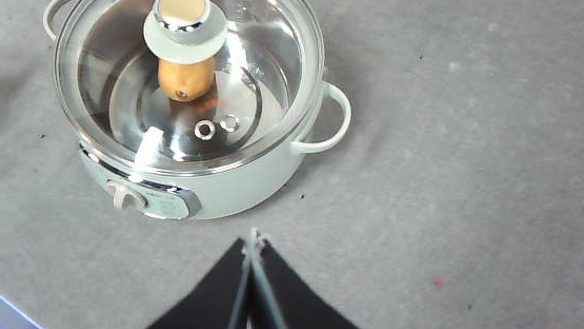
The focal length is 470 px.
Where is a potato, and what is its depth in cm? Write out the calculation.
Pixel: (186, 79)
Opposite edges: (159, 81), (214, 79)
Size in the image = √((214 - 159)² + (81 - 79)²) = 55 px
Physical size ≈ 5.3 cm
Depth = focal length · physical size / size in the image = 470 · 5.3 / 55 = 45.3 cm
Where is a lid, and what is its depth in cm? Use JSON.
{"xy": [190, 54], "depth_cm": 38.8}
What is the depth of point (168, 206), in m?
0.420
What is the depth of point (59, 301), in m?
0.466
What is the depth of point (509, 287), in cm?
47.9
